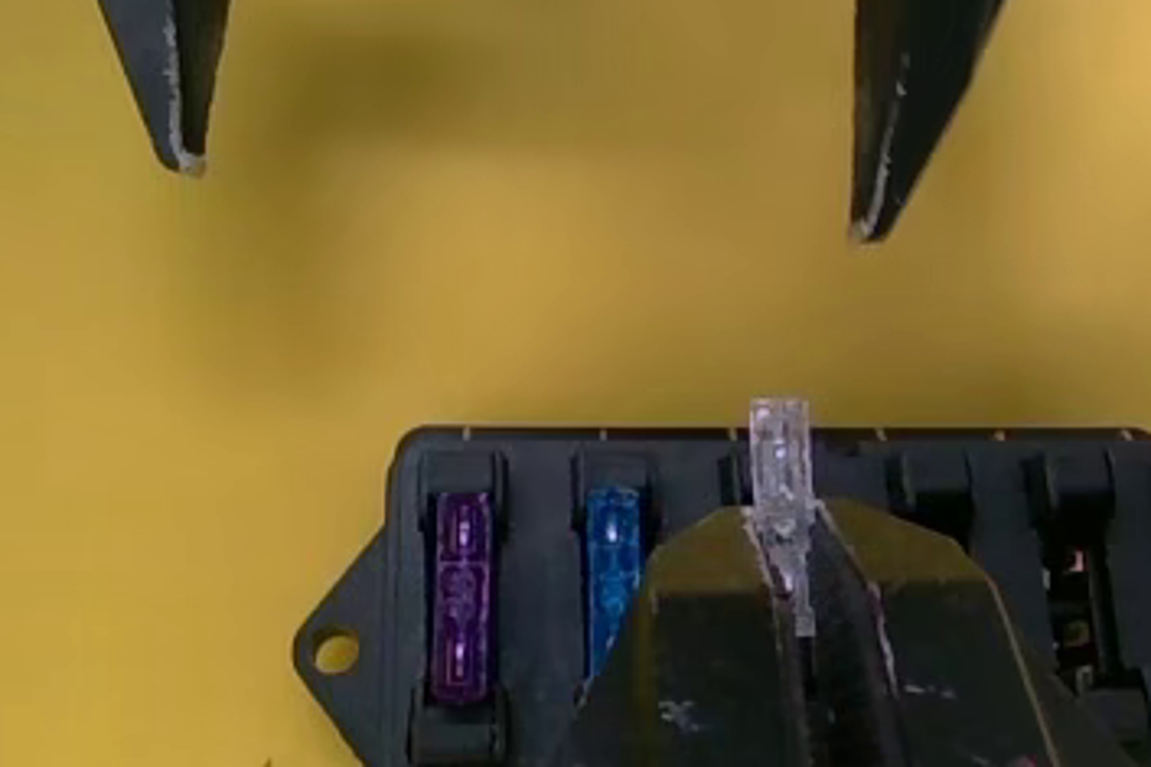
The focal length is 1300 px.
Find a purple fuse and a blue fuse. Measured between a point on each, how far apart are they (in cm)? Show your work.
Purple fuse: pixel (458, 670), depth ≈ 12.6 cm
Blue fuse: pixel (611, 507), depth ≈ 13.5 cm
Offset across the image ≈ 2.1 cm
Depth offset = 13.5 - 12.6 = 0.9 cm
Straight-line distance = sqrt(offset across the image^2 + depth offset^2) = sqrt(2.1^2 + 0.9^2) = 2.3 cm
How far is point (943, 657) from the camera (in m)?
0.07
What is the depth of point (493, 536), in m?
0.13
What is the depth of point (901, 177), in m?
0.14
